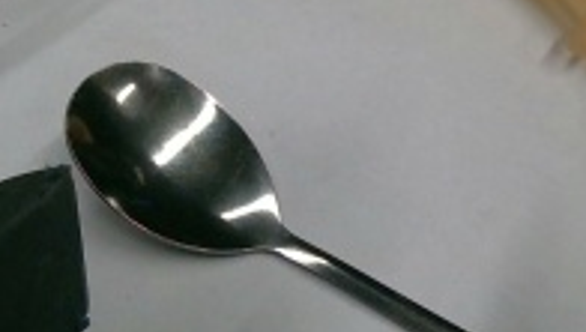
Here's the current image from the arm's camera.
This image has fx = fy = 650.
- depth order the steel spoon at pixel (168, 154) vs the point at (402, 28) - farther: point at (402, 28)
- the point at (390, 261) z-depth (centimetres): 14
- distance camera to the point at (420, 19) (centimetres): 19
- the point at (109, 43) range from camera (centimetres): 18
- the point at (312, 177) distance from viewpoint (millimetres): 157
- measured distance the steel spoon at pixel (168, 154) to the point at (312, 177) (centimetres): 4
